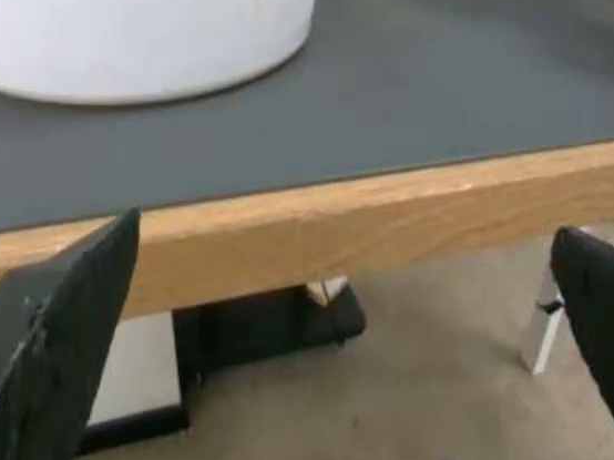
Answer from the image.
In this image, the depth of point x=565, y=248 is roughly 12 cm.
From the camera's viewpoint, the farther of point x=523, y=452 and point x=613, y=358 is point x=523, y=452.
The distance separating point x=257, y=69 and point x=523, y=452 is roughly 106 cm.
